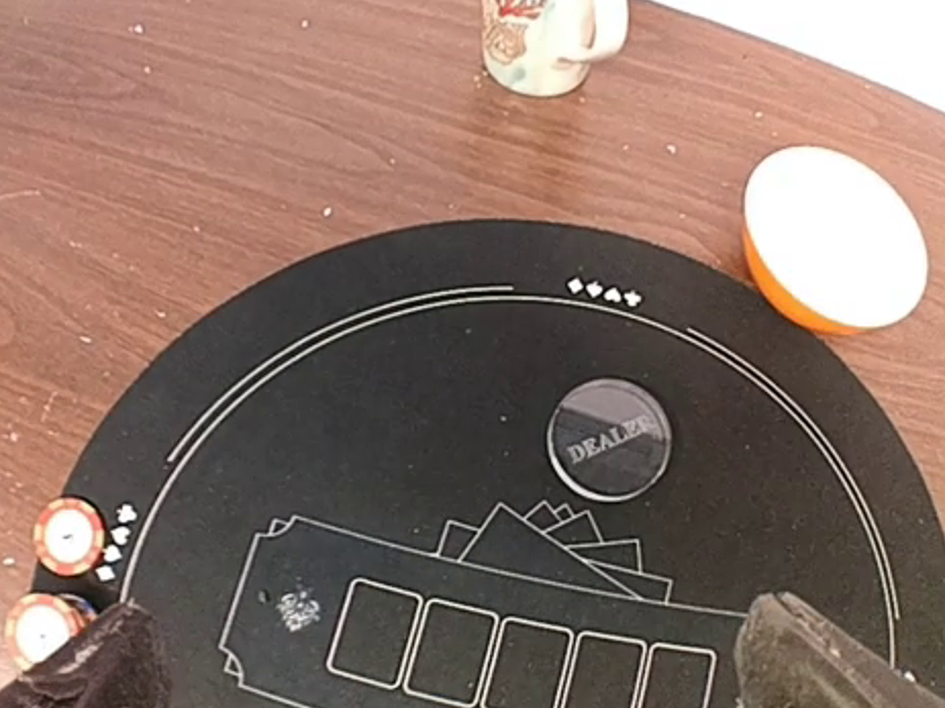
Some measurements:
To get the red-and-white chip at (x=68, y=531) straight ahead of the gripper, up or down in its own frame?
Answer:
Down.
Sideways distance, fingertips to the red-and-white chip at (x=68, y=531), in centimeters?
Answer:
Left: 18.7 centimeters.
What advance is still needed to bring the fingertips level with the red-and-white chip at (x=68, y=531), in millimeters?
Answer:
159 millimeters.
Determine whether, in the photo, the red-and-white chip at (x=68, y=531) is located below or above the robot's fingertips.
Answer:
Above.
